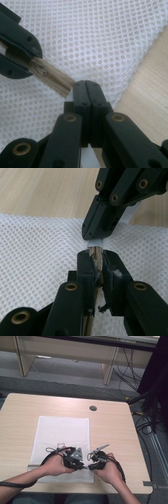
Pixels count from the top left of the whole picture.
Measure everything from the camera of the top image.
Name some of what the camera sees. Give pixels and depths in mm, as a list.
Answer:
- beige zipper (54, 82): 112 mm

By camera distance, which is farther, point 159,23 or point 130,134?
point 159,23

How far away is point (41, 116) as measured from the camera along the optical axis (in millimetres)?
102

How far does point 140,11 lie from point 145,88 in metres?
0.058

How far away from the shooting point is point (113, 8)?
0.122 m

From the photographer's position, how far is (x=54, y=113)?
102mm

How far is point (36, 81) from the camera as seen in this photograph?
114mm

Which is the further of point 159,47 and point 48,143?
point 159,47

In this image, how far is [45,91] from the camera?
11.3cm

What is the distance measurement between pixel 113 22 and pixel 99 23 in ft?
0.035

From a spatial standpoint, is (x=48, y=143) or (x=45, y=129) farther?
(x=45, y=129)

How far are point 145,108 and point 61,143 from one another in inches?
3.21

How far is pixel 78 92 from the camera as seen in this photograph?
0.263 feet

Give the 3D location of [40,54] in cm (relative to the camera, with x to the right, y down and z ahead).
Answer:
(-2.4, -1.7, 8.3)

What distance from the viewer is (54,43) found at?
0.118 metres

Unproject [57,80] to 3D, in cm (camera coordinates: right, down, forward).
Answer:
(-2.0, -0.2, 11.2)

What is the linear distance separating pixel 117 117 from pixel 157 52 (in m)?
0.076

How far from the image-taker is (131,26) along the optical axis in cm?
11.8
